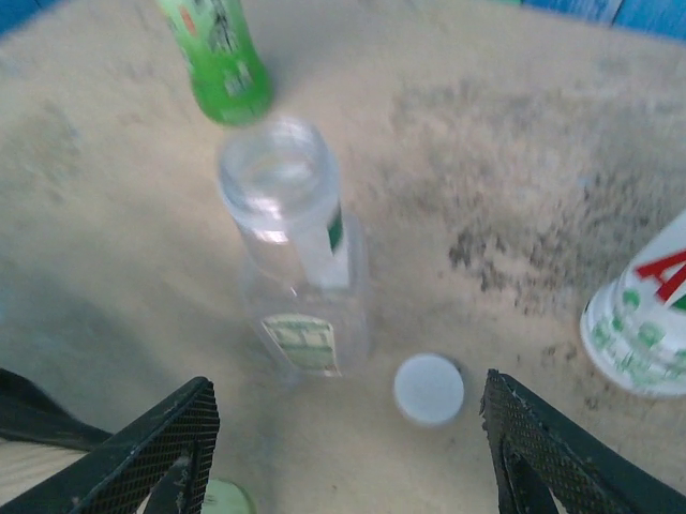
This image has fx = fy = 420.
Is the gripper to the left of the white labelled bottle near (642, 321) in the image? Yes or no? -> Yes
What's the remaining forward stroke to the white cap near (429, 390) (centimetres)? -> 10.7
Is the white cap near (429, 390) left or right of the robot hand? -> right
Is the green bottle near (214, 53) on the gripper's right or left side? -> left
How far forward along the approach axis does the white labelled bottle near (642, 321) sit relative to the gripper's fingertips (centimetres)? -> 8.9
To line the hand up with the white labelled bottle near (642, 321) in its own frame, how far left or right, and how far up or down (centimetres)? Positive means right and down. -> [13.7, 4.4]
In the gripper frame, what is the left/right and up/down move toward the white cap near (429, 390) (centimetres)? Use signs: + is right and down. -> [4.6, 10.7]
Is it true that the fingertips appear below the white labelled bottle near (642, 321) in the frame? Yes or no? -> Yes
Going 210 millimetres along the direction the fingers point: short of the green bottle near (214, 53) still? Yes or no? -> Yes
